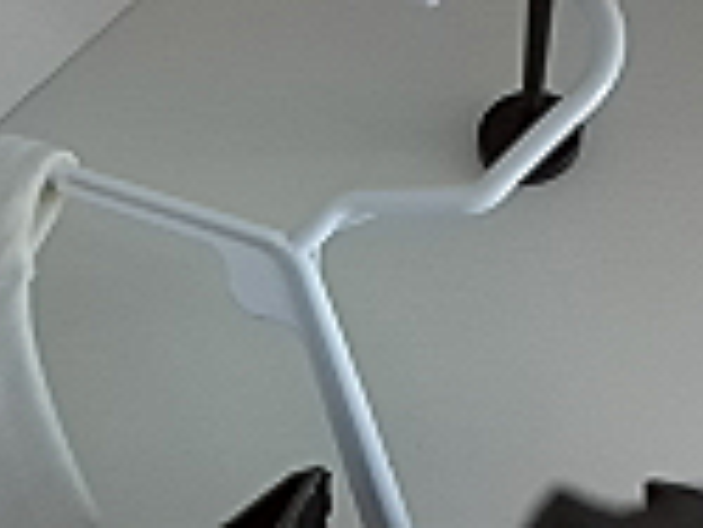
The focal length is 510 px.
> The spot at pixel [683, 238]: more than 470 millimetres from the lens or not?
no
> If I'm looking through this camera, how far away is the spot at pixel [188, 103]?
about 27.2 centimetres
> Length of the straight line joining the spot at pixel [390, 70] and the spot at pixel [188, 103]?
about 10.7 centimetres
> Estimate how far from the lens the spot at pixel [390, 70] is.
about 26.0 centimetres
